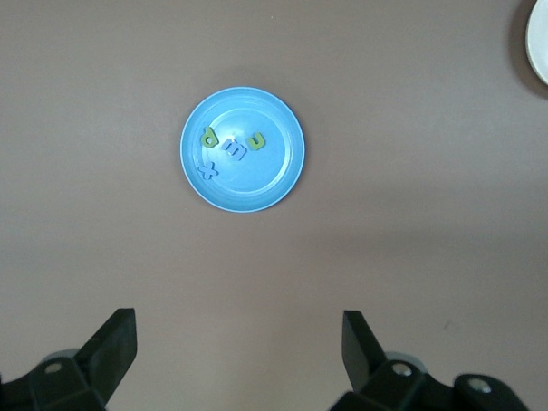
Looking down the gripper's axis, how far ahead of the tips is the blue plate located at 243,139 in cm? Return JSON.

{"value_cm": 42.7}

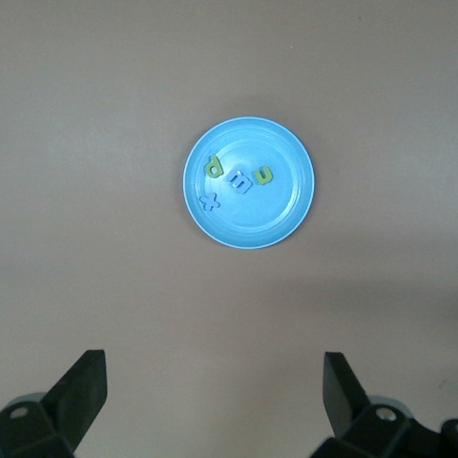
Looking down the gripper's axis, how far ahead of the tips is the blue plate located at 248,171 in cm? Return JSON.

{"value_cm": 42.9}

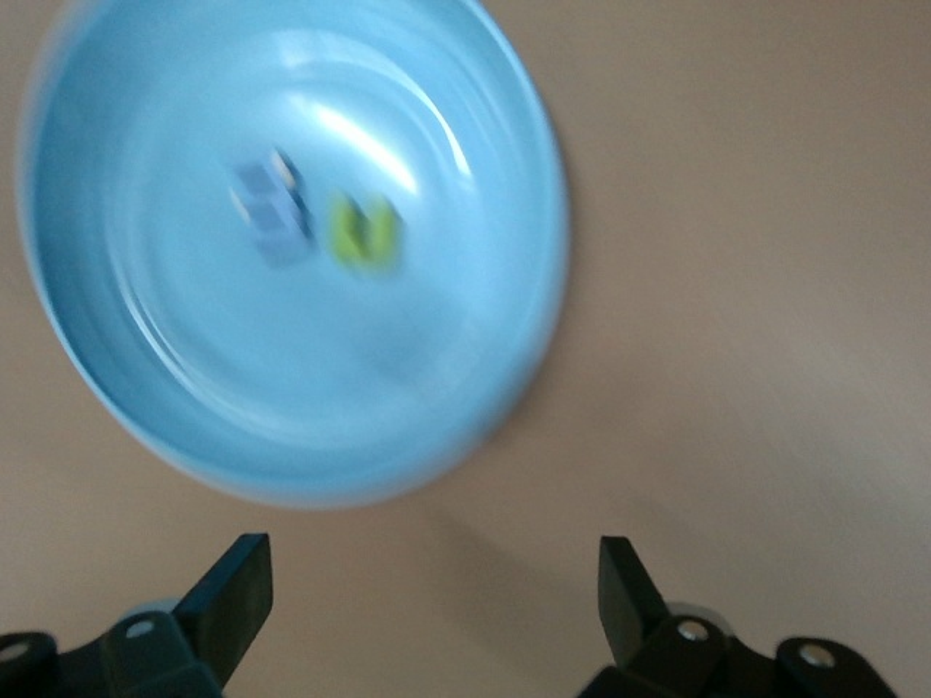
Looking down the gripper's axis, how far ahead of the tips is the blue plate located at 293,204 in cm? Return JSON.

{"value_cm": 5.8}

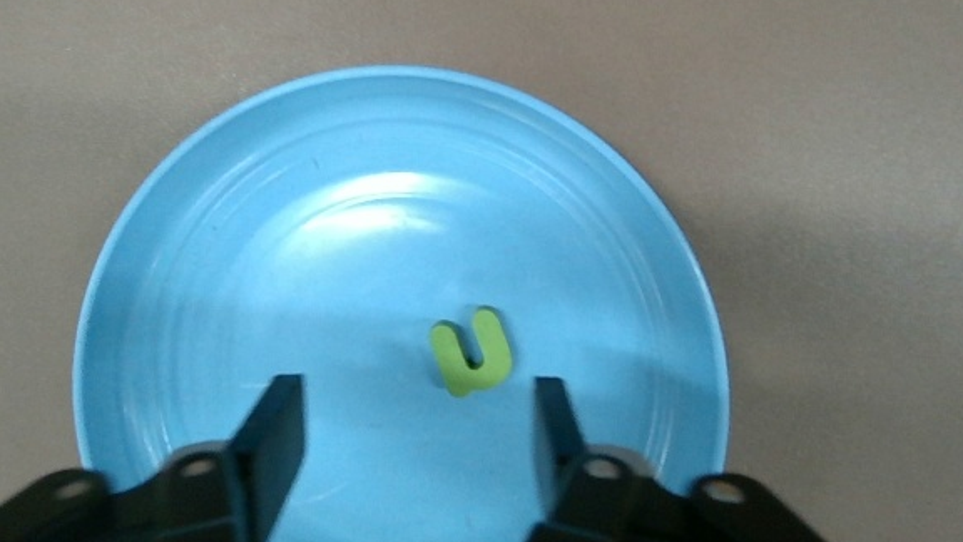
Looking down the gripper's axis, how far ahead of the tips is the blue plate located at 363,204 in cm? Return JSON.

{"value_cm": 5.5}

